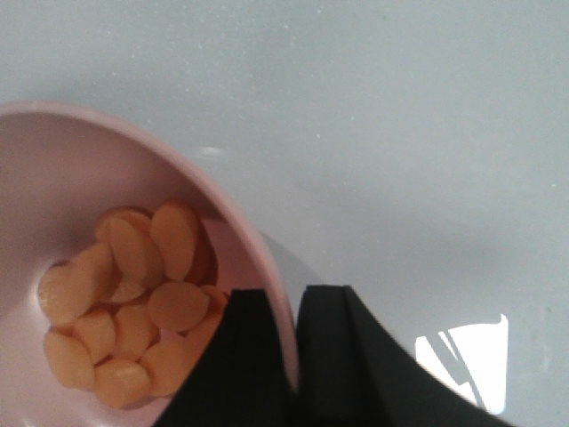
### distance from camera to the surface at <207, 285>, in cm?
About 15.0 cm from the camera.

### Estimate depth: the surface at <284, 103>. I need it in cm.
16.2 cm from the camera.

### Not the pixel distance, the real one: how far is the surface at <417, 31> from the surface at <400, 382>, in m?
They're about 0.122 m apart.

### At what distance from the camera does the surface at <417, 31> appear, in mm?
Depth: 153 mm.

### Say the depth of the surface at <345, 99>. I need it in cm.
About 15.8 cm.

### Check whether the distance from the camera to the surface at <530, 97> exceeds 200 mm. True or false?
False

